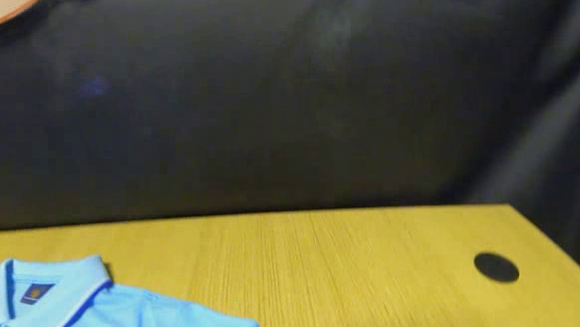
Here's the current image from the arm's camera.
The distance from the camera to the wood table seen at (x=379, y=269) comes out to 28 centimeters.
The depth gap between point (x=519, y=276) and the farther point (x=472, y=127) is 11 centimeters.
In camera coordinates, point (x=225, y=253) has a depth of 30 centimeters.
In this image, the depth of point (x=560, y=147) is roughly 42 centimeters.
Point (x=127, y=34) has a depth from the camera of 27 centimeters.
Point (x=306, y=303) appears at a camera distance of 23 centimeters.
